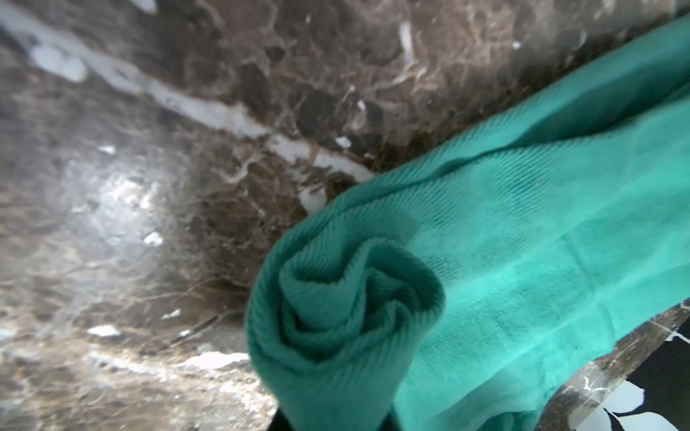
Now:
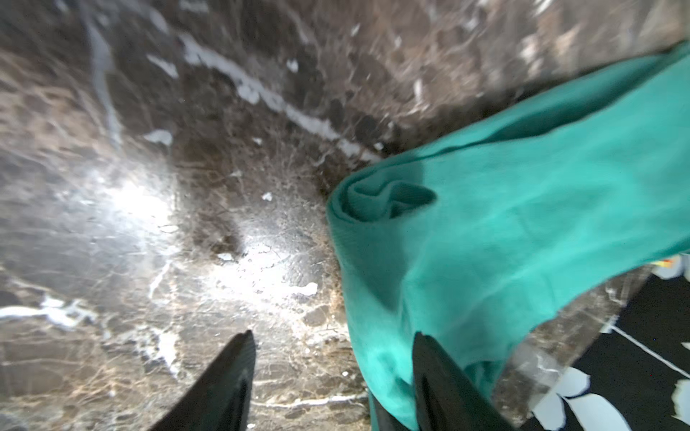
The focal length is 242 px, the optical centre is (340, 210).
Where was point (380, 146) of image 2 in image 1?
[345, 141]
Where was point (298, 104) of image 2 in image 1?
[174, 77]
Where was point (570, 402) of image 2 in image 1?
[620, 419]
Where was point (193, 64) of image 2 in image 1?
out of view
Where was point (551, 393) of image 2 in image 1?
[598, 409]
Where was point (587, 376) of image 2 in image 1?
[642, 391]
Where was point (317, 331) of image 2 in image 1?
hidden
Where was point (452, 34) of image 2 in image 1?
out of view
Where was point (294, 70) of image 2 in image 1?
[150, 10]
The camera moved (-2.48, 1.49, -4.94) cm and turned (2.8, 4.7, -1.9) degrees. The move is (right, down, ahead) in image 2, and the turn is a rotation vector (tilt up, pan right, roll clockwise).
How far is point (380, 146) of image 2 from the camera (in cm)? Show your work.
Same point in image 1: (345, 141)
Lens distortion: small
With the camera's turn undone = (345, 141) rotated by (-2.8, -4.7, 1.9) degrees = (327, 153)
Shift in x = 327 − 380 = -53 px
Pixels from centre = 327 − 340 = -13 px
Depth = (focal length × move right − pixels from centre × move ahead) / shift = (242 × (-2.48) − (-13) × (-4.94)) / (-53) = (-600.16 − 64.22) / (-53) = -664.38 / (-53) = 12.5 cm
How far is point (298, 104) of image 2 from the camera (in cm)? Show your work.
Same point in image 1: (174, 77)
Lens distortion: small, but non-square pixels can throw off triangulation
Depth by eye ≈ 10.5 cm
